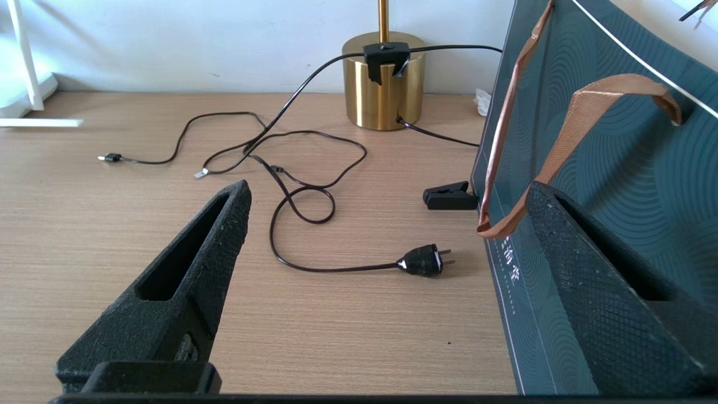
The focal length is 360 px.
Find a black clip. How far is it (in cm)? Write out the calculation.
Pixel: (445, 198)
Opposite edges: (423, 195), (475, 195)
Size in the image = 475 - 423 = 52 px
True size ~ 6.2 cm
Depth = focal length * true size / size in the image = 360 * 6.2 / 52 = 42.9 cm
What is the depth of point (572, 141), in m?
0.147
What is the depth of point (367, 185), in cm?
47.2
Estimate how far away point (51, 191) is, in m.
0.474
